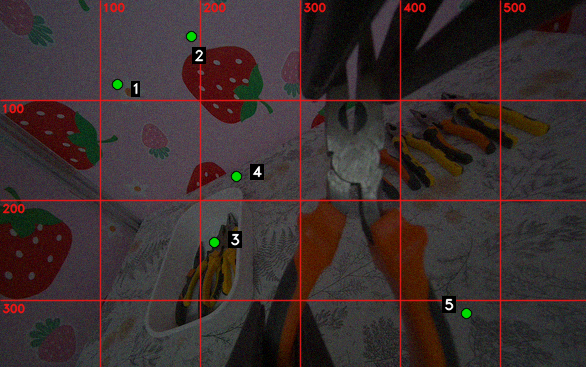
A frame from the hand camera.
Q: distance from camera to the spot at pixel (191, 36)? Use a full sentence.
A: The z-distance from the camera to the spot at pixel (191, 36) is 45.4cm.
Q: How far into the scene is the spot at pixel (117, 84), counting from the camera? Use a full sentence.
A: The photo places the spot at pixel (117, 84) at a depth of 47.4cm.
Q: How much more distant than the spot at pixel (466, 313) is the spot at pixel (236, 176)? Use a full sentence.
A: The camera's distance to the spot at pixel (236, 176) is greater than its distance to the spot at pixel (466, 313) by 35.7cm.
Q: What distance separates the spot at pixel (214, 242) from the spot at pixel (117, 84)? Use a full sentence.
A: A string stretched from the spot at pixel (214, 242) to the spot at pixel (117, 84) would measure 41.8cm.
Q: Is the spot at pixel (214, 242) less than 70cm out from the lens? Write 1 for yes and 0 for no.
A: 1
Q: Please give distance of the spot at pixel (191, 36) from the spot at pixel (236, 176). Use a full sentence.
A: Measured in 3D, the distance from the spot at pixel (191, 36) to the spot at pixel (236, 176) is 30.8cm.
